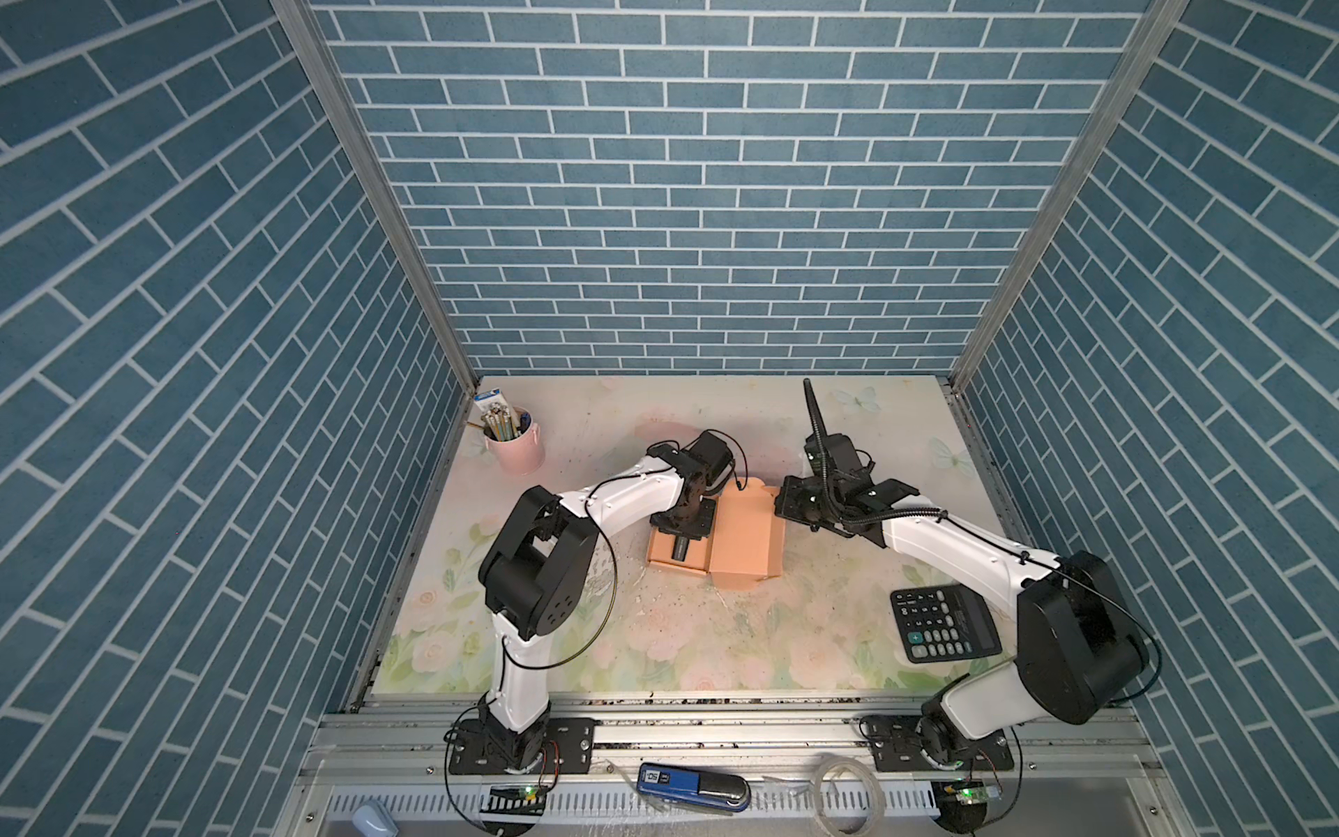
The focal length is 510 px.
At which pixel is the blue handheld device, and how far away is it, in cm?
(659, 781), 69.2 cm
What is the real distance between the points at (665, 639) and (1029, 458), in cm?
79.2
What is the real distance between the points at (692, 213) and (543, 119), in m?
0.286
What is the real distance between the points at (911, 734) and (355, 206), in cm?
122.0
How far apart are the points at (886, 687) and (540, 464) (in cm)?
75.8
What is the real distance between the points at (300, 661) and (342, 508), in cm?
22.3
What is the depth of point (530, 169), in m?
0.889
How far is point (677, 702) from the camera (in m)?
0.820
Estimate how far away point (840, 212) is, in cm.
95.2
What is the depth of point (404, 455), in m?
0.994
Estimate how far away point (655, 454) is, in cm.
69.1
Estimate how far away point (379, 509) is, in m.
0.918
